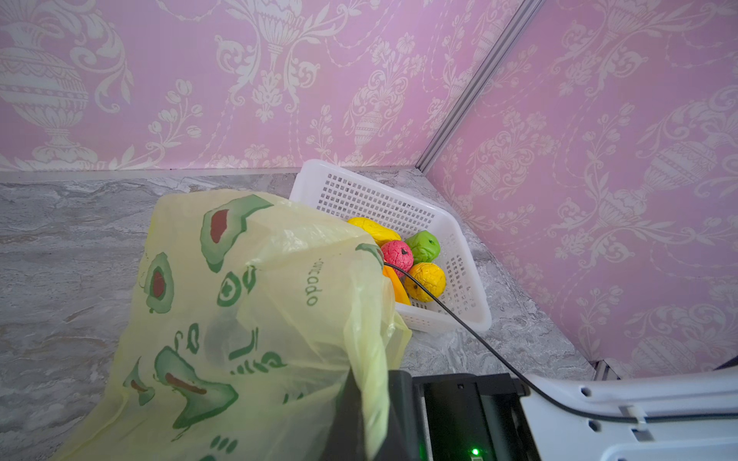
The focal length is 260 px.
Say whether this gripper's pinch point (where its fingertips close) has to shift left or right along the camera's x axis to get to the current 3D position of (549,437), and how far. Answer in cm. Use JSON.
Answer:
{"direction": "right", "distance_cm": 11.3}

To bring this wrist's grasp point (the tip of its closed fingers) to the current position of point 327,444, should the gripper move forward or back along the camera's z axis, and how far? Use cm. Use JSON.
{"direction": "back", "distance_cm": 3.4}

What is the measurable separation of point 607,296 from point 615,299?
1.5cm

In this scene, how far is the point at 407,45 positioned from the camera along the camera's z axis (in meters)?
0.570

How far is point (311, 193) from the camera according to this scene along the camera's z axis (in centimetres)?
49.6

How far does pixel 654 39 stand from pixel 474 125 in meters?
0.386

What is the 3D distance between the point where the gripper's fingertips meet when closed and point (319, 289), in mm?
35

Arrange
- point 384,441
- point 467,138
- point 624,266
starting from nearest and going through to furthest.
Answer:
point 384,441 < point 624,266 < point 467,138

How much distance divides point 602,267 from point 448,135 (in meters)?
0.542

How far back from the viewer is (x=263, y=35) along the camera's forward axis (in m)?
0.415

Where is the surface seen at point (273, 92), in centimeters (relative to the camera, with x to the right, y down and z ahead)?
(-17.4, -23.6, 48.8)

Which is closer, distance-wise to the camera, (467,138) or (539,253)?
(539,253)

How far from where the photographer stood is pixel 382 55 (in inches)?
21.88

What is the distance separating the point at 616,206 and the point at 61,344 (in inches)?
38.57

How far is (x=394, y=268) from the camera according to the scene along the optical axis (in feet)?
1.562

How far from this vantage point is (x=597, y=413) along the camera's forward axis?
0.535 ft

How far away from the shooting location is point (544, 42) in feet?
2.166

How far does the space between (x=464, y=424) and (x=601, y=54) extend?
0.795 metres

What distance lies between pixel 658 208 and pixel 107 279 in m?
0.988

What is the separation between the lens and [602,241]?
0.633 meters

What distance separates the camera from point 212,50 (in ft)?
1.290

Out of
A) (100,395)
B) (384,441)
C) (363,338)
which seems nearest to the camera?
(384,441)

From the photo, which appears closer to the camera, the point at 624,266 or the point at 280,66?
the point at 280,66

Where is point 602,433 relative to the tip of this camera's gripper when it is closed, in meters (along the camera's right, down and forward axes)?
(0.144, 0.067, 0.062)

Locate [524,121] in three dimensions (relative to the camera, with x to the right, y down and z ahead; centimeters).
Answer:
(44.1, -27.2, 71.9)

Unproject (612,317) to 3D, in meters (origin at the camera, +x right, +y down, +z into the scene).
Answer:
(0.610, 0.212, 0.639)

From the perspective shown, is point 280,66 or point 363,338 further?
point 280,66
